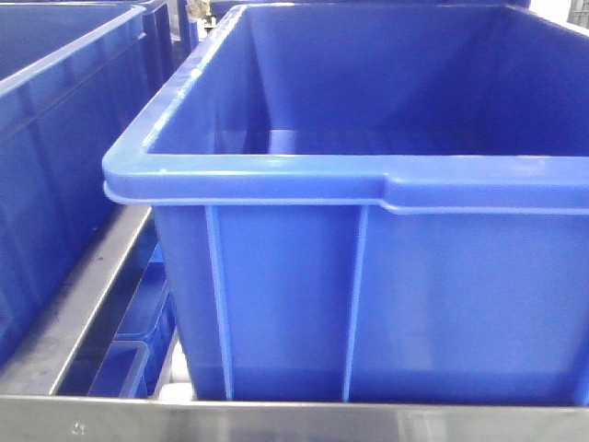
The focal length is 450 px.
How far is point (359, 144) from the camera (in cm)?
60.9
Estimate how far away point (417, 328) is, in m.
0.24
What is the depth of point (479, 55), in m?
0.60
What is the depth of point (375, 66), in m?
0.61
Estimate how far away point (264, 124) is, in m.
0.65
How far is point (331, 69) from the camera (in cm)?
61.0
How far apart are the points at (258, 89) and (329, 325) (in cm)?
45.8
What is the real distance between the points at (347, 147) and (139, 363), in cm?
49.5
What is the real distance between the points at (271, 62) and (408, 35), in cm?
18.3
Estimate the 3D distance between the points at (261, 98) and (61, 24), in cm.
26.0
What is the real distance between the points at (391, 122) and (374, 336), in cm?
45.5
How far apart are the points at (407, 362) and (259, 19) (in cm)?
48.6
